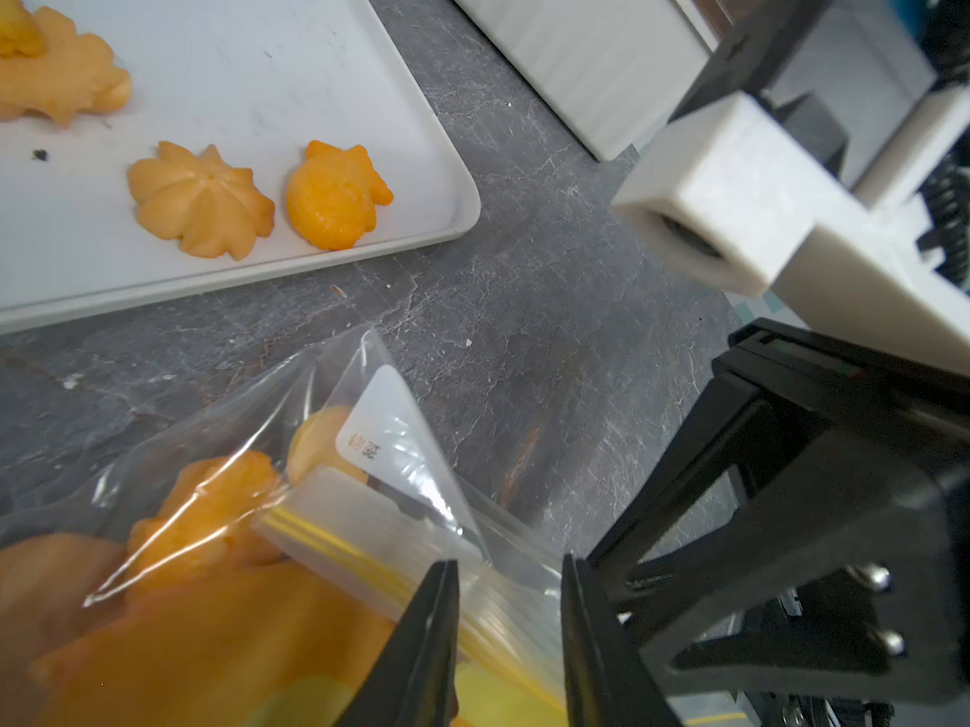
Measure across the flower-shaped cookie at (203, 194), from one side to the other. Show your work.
Physical size ≈ 3.1 cm
Edge pixels: (175, 238), (224, 163)
Size in the image = √((224 − 175)² + (238 − 163)²) = 90 px
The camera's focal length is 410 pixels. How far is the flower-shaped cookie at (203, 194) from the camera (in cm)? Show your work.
Depth = focal length × physical size ÷ size in the image = 410 × 3.1 ÷ 90 = 14.1 cm
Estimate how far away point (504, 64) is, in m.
0.37
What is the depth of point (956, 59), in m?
0.07
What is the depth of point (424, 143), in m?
0.24
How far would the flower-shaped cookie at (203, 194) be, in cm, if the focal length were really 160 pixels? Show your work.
Depth = focal length × physical size ÷ size in the image = 160 × 3.1 ÷ 90 = 5.5 cm
